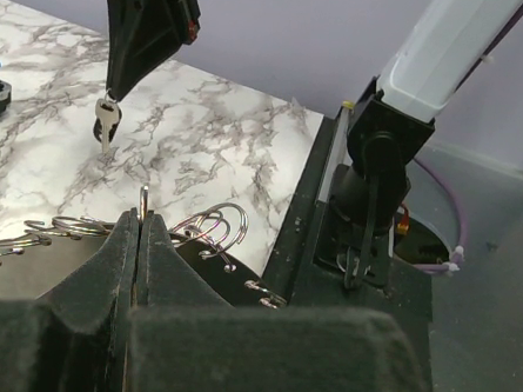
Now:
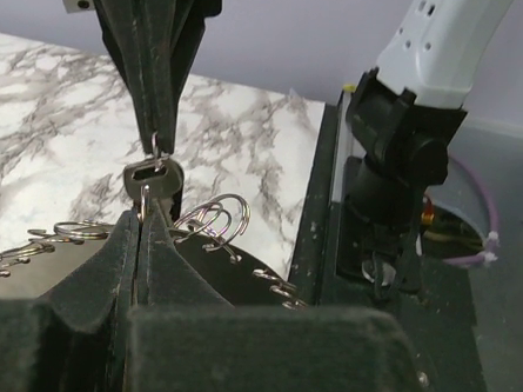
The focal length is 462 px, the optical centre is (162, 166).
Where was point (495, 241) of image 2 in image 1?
[460, 255]
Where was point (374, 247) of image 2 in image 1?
[350, 243]
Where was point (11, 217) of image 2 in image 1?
[21, 170]
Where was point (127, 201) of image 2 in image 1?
[130, 173]
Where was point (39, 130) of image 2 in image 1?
[54, 98]
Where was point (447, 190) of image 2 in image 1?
[424, 205]
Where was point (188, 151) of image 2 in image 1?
[191, 137]
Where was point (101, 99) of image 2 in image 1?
hidden
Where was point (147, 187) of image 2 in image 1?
moved
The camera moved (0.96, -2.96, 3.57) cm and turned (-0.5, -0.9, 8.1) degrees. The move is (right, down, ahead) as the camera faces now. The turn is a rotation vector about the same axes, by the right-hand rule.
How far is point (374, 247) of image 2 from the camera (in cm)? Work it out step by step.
Match in image 1: (350, 243)
Lens distortion: small
With the camera's turn undone = (350, 243) rotated by (0.5, 0.9, -8.1) degrees = (367, 211)
Parallax in y = 211 - 247 = -36 px
Pixels from centre = 211 - 166 = 45 px
Depth = (focal length × move down - pixels from centre × move ahead) / parallax = (462 × (-2.96) - 45 × 3.57) / (-36) = (-1367.52 - 160.65) / (-36) = -1528.17 / (-36) = 42.4 cm
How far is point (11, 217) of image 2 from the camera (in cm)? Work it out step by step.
Match in image 1: (21, 170)
Lens distortion: small
With the camera's turn undone = (21, 170) rotated by (0.5, 0.9, -8.1) degrees = (31, 185)
Parallax in y = 185 - 217 = -32 px
Pixels from centre = 185 - 166 = 19 px
Depth = (focal length × move down - pixels from centre × move ahead) / parallax = (462 × (-2.96) - 19 × 3.57) / (-32) = (-1367.52 - 67.83) / (-32) = -1435.35 / (-32) = 44.9 cm
